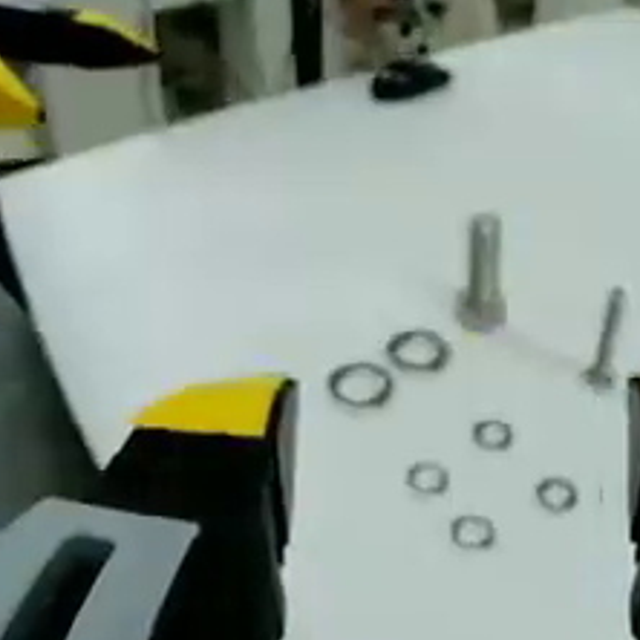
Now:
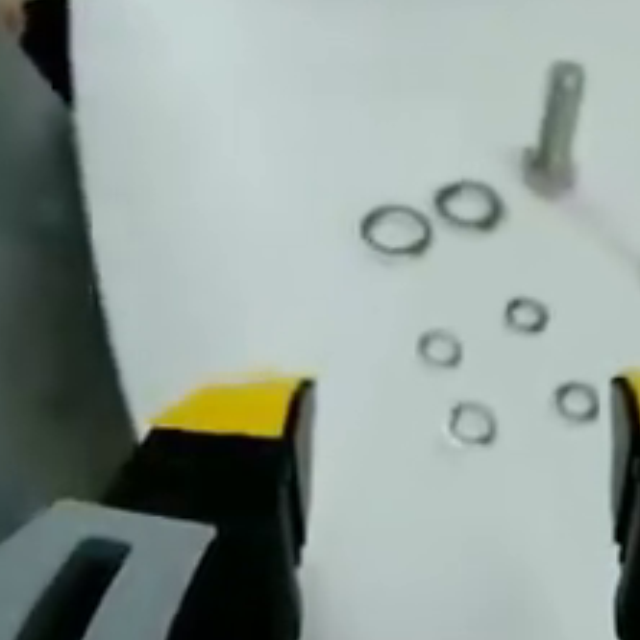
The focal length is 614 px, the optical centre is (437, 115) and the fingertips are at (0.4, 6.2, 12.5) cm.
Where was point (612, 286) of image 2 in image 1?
[560, 394]
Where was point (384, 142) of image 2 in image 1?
[327, 301]
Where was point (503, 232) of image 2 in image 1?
[451, 369]
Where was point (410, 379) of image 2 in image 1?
[404, 508]
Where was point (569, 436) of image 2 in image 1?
[555, 523]
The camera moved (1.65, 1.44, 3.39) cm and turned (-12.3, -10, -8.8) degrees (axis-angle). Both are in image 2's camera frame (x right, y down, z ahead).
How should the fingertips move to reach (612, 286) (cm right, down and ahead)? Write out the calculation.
In image 1: (560, 394)
Lens distortion: too large to triangulate
Depth: about 25.9 cm
Right of the camera: about 7.8 cm
Down from the camera: about 7.7 cm
From the fingertips = (right, down, depth) - fingertips = (7.8, 7.7, 25.9) - (0.4, 6.2, 12.5) = (7.4, 1.5, 13.4) cm
If I closed now, would that point be between the fingertips? no
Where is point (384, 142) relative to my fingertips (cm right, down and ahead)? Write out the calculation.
In image 1: (327, 301)
Lens distortion: too large to triangulate
Depth: about 33.9 cm
Right of the camera = (x - centre x) * depth / focal length = (384 - 437) * 33.9 / 614 = -2.9 cm
Down from the camera = (y - centre y) * depth / focal length = (142 - 115) * 33.9 / 614 = 1.5 cm
From the fingertips = (right, down, depth) - fingertips = (-2.9, 1.5, 33.9) - (0.4, 6.2, 12.5) = (-3.3, -4.7, 21.4) cm
If I closed now, would that point be between the fingertips? no
